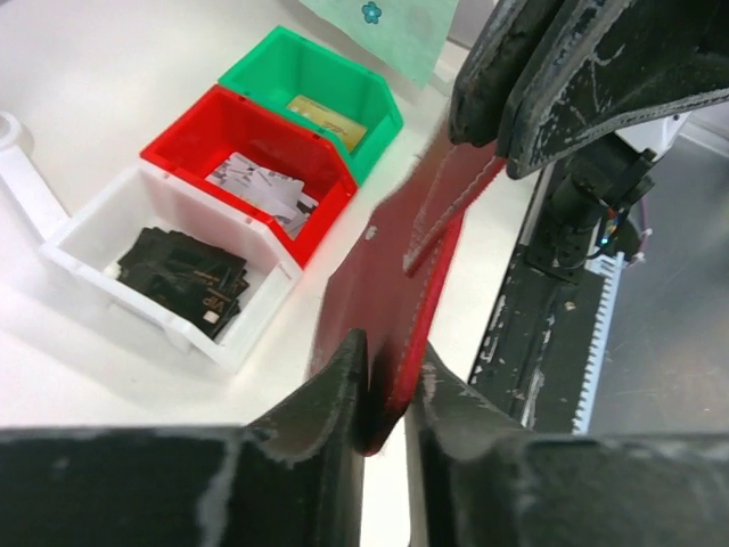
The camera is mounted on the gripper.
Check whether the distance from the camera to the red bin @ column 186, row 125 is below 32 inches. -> Yes.
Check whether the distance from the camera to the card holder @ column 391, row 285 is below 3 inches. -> No.
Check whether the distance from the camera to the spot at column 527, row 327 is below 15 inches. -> No.
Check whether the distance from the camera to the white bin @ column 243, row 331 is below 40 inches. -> Yes.
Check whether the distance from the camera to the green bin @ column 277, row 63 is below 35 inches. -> Yes.
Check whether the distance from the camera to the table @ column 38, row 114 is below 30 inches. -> Yes.
